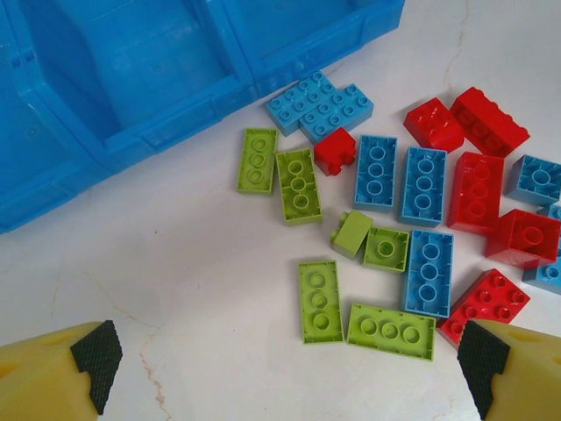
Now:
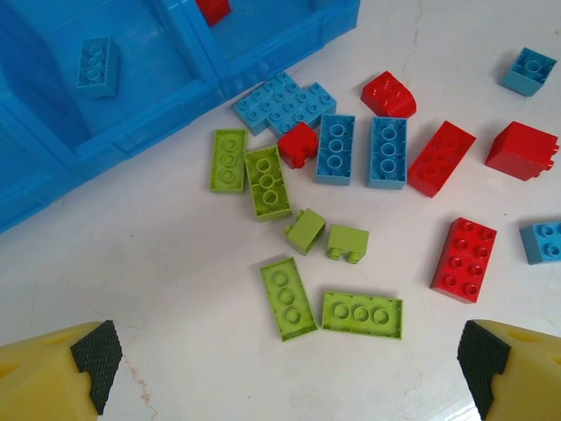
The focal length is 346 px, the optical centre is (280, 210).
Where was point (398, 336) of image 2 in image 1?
[429, 357]
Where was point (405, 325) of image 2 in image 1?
[436, 347]
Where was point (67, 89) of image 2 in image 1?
[100, 82]
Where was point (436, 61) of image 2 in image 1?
[482, 66]
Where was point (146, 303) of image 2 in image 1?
[166, 302]
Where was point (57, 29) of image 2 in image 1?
[94, 21]
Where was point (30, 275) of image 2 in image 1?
[53, 266]
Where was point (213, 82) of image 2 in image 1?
[247, 79]
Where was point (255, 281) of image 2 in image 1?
[279, 288]
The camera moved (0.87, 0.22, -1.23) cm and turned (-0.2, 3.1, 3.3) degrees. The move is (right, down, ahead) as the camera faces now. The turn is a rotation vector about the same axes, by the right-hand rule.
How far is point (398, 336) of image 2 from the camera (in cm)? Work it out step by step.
Match in image 1: (429, 357)
Lens distortion: small
Without the rotation = (429, 357) rotated by (0.2, -3.1, -3.3) degrees = (415, 344)
Shift in x = 415 − 398 = 17 px
Pixels from centre = 415 − 280 = 135 px
Depth = (focal length × move right − pixels from centre × move ahead) ÷ shift = (346 × 0.87 − 135 × (-1.23)) ÷ 17 = (301.02 − (-166.05)) ÷ 17 = 467.07 ÷ 17 = 27.5 cm
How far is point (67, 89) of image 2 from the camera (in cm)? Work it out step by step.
Match in image 1: (100, 82)
Lens distortion: small
Without the rotation = (100, 82) rotated by (0.2, -3.1, -3.3) degrees = (68, 88)
Shift in x = 68 − 67 = 1 px, too small to triangulate
Depth by eye ≈ 37.2 cm
